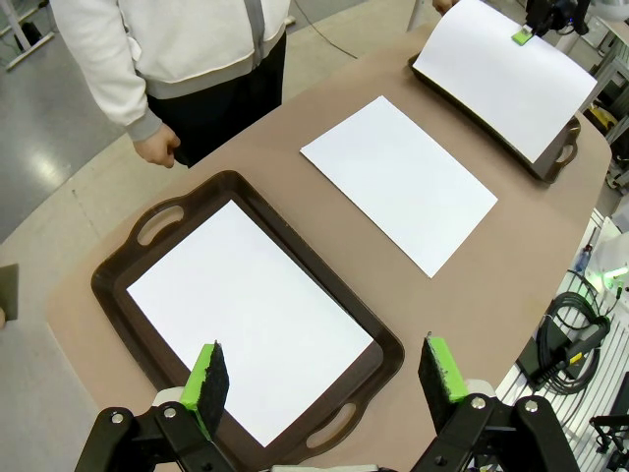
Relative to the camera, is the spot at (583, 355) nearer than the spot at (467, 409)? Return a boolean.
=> false
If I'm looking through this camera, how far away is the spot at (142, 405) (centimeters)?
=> about 42.3 cm
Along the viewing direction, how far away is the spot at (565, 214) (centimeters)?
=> about 58.8 cm
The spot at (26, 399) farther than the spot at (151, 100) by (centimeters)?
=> about 50.2 cm
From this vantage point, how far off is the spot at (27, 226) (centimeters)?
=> about 140.1 cm
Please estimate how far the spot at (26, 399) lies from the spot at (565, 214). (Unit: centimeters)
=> about 206.5 cm
